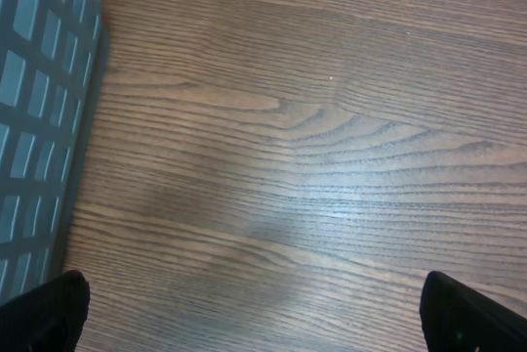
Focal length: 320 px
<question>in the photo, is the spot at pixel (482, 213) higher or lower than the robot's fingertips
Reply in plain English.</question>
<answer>The spot at pixel (482, 213) is higher in the photo.</answer>
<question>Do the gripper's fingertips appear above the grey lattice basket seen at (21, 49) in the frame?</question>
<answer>No.</answer>
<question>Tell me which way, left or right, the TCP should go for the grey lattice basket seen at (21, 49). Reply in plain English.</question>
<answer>Left, as far as I can tell.</answer>
